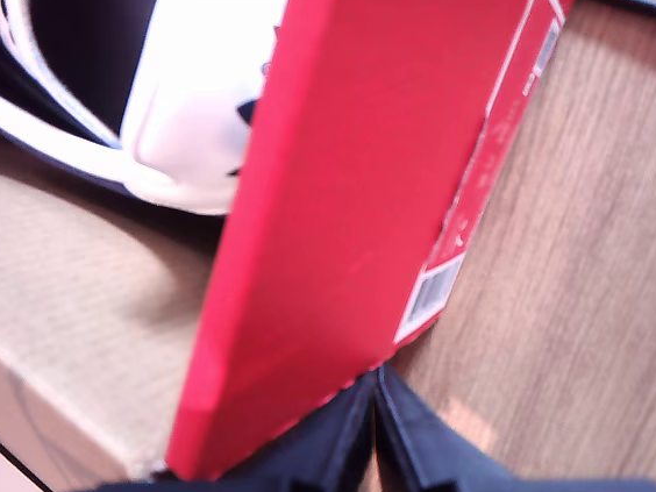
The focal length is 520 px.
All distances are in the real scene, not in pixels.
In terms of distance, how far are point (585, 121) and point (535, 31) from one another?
37mm

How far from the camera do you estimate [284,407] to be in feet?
0.30

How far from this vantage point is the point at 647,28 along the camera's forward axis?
0.14 meters

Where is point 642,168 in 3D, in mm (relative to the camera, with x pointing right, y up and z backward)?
(87, 22, -143)

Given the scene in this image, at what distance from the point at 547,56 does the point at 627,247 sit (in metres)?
0.06

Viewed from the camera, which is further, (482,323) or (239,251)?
(482,323)

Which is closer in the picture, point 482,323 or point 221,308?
point 221,308

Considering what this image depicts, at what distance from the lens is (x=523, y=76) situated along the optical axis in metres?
0.14

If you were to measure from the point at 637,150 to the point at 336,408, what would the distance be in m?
0.11

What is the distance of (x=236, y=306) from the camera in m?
0.07

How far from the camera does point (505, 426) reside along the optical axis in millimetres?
168

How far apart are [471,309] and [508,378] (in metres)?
0.03

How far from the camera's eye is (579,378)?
155mm

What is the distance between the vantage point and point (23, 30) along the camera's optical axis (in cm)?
15.1

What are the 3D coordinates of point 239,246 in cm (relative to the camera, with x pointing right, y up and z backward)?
(-1.1, 0.0, -6.8)

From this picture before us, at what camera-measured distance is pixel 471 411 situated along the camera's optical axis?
0.17 m

